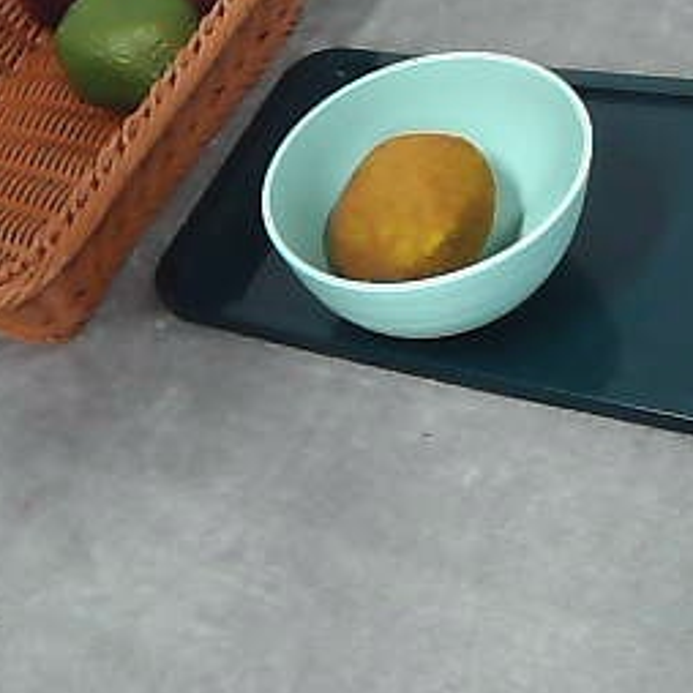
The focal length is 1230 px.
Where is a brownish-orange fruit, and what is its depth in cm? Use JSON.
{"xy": [407, 205], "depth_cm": 45.2}
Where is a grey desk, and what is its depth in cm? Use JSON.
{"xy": [328, 661], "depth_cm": 41.3}
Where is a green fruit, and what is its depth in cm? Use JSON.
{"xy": [121, 39], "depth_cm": 55.2}
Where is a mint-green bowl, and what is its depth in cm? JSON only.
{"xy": [421, 96], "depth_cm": 48.5}
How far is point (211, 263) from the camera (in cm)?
53.3
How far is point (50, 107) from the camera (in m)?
0.621
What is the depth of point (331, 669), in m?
0.411
